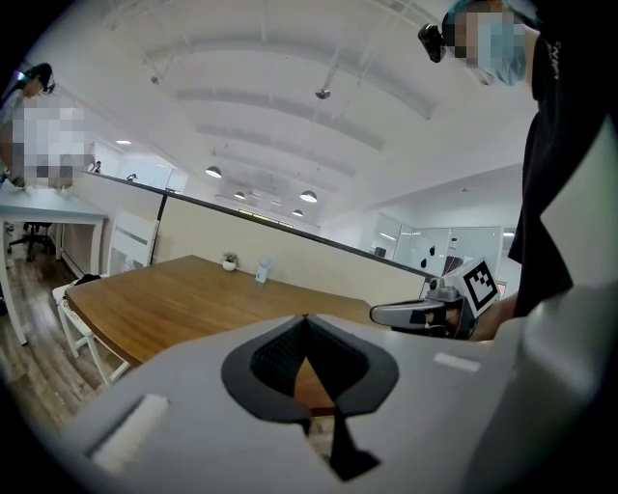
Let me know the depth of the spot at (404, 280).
About 89.5 centimeters
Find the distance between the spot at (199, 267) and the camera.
About 53.1 centimeters
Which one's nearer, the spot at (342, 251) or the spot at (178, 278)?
The spot at (178, 278)
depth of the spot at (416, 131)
About 184.6 centimeters
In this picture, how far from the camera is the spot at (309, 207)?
About 607.2 centimeters
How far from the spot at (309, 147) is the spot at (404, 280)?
About 416.5 centimeters
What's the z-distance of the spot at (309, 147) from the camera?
About 368.0 centimeters
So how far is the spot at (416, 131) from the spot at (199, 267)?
About 348.1 centimeters
